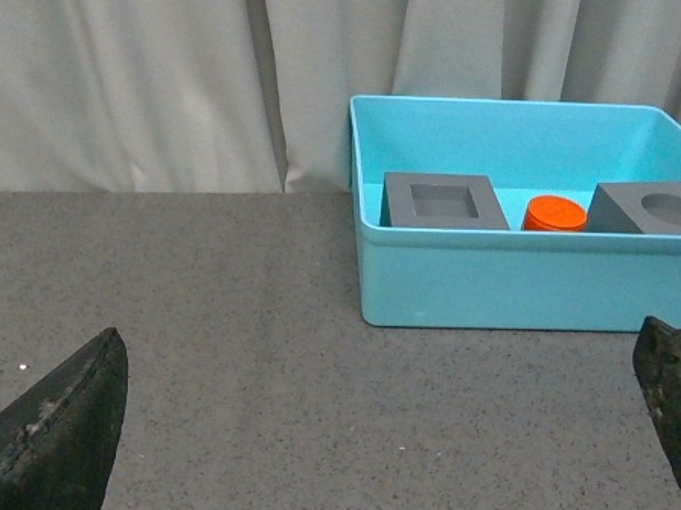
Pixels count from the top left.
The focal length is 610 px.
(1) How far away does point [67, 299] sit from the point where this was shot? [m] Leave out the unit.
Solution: 0.496
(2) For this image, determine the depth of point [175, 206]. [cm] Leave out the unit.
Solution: 62.1
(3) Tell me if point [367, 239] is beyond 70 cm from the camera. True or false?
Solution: False
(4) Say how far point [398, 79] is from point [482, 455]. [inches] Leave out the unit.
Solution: 14.3
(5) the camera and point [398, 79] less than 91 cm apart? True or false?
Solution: True
